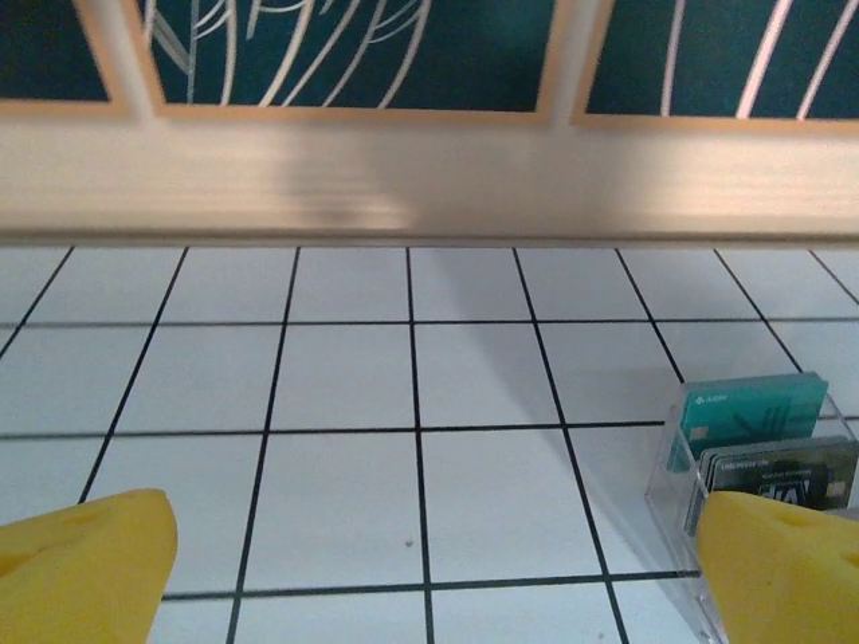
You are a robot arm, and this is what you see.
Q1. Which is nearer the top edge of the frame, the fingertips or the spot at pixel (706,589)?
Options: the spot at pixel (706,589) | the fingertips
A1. the fingertips

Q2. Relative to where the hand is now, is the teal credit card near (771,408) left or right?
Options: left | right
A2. right

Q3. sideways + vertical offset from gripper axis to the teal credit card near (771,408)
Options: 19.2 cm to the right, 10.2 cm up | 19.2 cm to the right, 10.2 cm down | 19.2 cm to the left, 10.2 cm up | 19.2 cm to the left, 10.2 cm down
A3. 19.2 cm to the right, 10.2 cm down

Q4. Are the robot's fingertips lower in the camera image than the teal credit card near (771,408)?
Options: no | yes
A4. yes

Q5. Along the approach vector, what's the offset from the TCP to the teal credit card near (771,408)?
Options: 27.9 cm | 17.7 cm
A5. 17.7 cm

